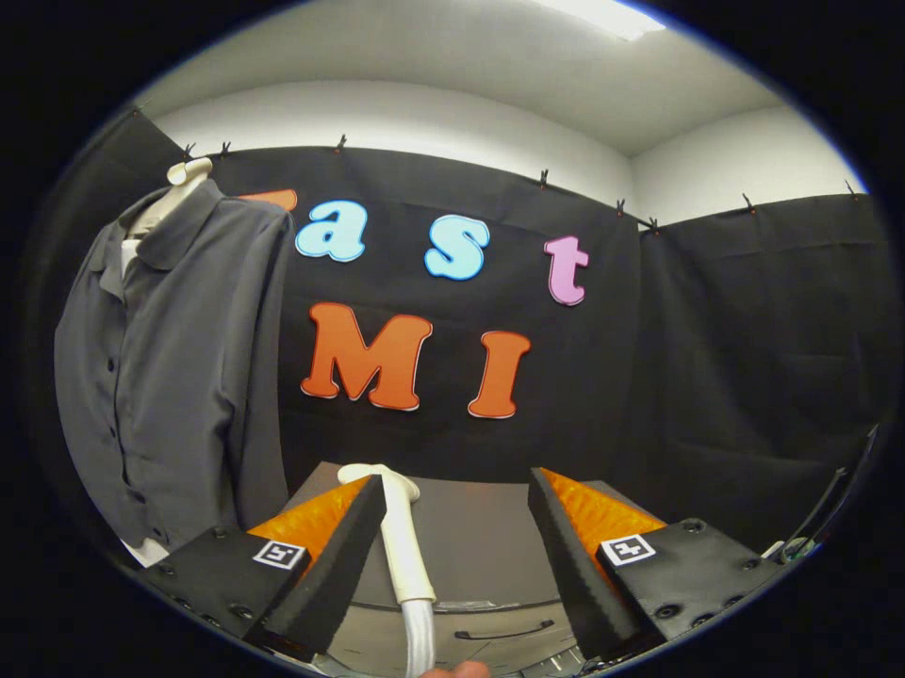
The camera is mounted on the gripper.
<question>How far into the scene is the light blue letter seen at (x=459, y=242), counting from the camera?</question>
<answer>99.9 cm.</answer>
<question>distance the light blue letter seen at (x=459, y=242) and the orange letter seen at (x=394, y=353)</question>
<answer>48.4 cm.</answer>
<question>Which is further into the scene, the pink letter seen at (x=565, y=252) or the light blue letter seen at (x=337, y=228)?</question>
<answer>The pink letter.</answer>
